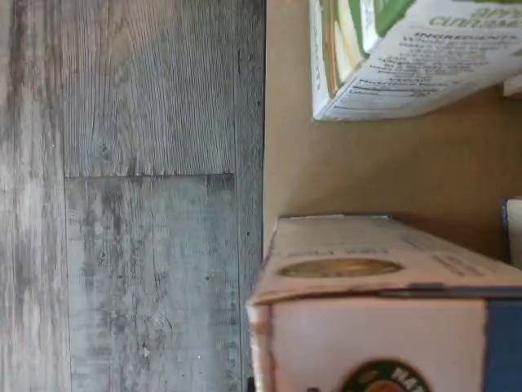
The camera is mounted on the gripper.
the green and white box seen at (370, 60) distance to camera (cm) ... 14.7
